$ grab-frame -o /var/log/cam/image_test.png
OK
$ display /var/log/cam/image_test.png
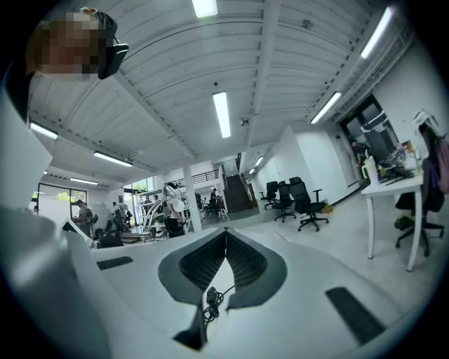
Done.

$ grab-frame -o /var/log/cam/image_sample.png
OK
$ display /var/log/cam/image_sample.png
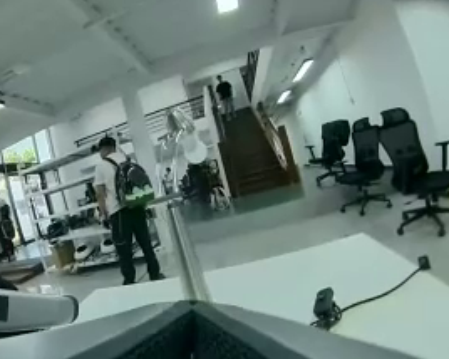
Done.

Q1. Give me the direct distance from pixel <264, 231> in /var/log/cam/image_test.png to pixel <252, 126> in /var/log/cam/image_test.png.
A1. about 2.78m

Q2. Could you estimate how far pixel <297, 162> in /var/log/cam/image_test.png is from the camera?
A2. about 2.96m

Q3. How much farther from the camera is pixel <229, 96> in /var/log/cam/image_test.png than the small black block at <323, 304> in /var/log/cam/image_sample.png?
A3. 1.42m

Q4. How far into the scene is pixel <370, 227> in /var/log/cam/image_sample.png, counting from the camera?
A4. about 2.56m

